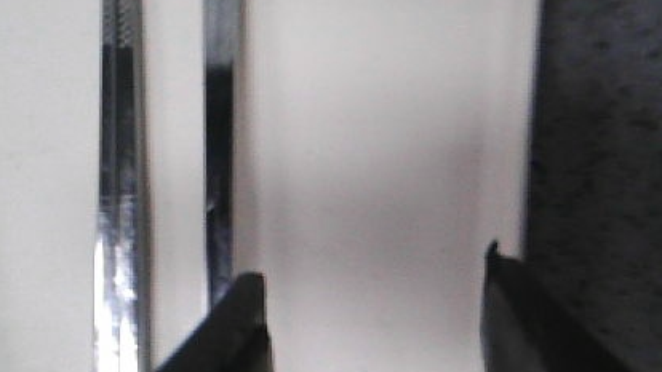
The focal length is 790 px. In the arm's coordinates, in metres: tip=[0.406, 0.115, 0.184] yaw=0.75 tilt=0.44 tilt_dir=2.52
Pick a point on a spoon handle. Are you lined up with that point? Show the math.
Spoon handle: pixel (221, 64)
Going straight down, the gripper lands at: (407, 264)
Error right in the picture ~ -0.043 m
Error up in the picture ~ 0.047 m
Picture right, in the arm's axes = (cos(yaw), sin(yaw)) = (cos(0.75), sin(0.75)) = (0.732, 0.682)
Picture up, in the arm's axes = (-sin(yaw), cos(yaw)) = (-0.682, 0.732)
Move = error right * picture right + error up * picture up = -0.043 * (0.732, 0.682) + 0.047 * (-0.682, 0.732) = (-0.064, 0.005) m
Target = tip + move = (0.406, 0.115) + (-0.064, 0.005) = (0.342, 0.120) m
Distance to move = sqrt((-0.064)**2 + 0.005**2) = 0.064 m
Lined up (within 0.02 m)? 0.064 >= 0.02, so no
